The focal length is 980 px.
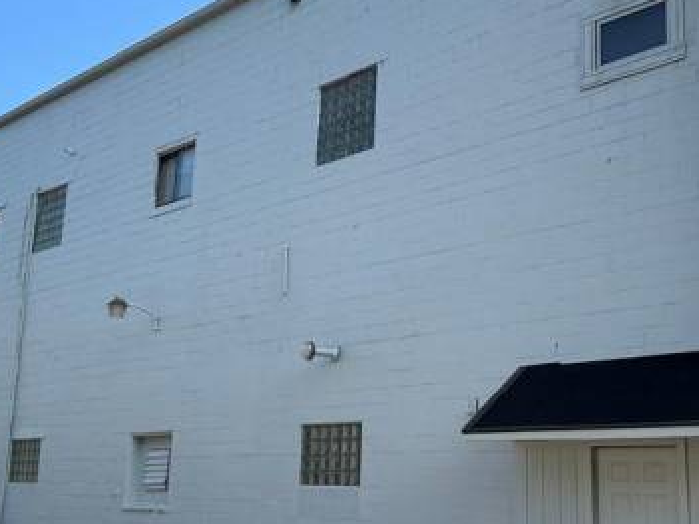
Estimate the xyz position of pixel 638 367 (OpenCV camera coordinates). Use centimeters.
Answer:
(260, 95, 867)

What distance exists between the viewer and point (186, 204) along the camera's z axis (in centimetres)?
1502

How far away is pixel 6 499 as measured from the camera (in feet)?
57.7

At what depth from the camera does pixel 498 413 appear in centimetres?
905

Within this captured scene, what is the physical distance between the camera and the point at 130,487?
1486cm

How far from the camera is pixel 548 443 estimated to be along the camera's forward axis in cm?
938

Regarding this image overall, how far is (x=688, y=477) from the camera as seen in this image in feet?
27.4

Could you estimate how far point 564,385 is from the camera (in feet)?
29.5

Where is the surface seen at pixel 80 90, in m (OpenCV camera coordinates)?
(-4.81, -3.07, 18.25)

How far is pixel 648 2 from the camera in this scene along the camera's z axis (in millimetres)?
9680

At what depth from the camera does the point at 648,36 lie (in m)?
9.64

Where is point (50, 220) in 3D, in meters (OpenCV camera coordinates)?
(-5.40, -0.75, 18.41)

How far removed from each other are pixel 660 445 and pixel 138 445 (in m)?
8.83
